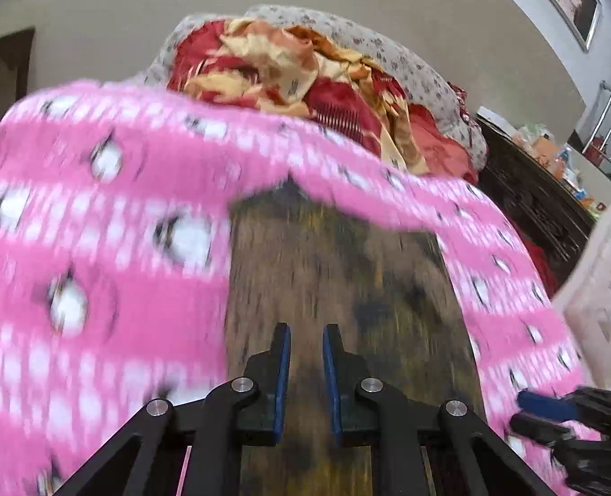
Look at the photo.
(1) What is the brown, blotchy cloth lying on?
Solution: On the pink blanket.
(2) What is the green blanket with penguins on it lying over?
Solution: The penguin blanket is pink, not green; it covers what looks like a bed.
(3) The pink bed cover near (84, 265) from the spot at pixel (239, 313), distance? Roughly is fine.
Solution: Roughly 13cm.
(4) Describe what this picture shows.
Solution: A dark gripper reaches toward a worn brown cloth spread on a pink patterned blanket, with a bundle of red and yellow fabric and a cluttered dark wooden cabinet behind it.
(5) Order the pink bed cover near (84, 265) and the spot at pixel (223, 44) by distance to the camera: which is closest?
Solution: The pink bed cover near (84, 265).
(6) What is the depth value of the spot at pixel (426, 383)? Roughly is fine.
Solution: Roughly 17cm.
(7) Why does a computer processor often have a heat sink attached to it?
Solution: A heat sink draws heat away from the processor so it doesn't overheat.
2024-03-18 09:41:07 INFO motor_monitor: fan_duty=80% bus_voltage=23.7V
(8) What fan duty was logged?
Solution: The logged fan duty was 80%.
